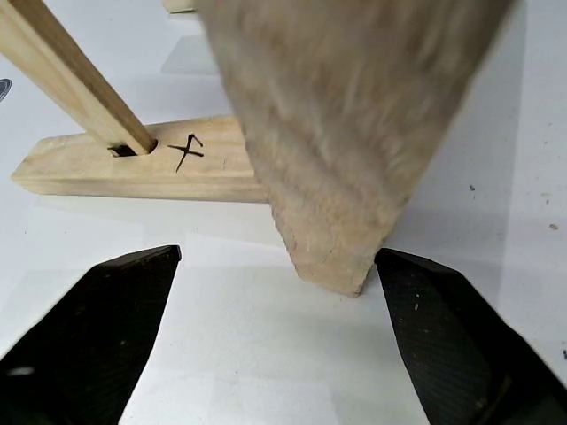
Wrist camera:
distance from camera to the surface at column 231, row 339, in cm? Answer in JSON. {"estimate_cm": 12.1}
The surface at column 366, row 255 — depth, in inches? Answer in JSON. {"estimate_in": 3.1}
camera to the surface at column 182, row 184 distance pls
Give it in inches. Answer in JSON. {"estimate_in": 5.6}
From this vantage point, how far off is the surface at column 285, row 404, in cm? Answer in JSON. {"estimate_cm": 10.7}
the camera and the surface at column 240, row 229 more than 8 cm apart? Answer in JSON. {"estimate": true}
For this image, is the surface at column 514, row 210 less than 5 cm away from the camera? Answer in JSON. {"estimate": false}
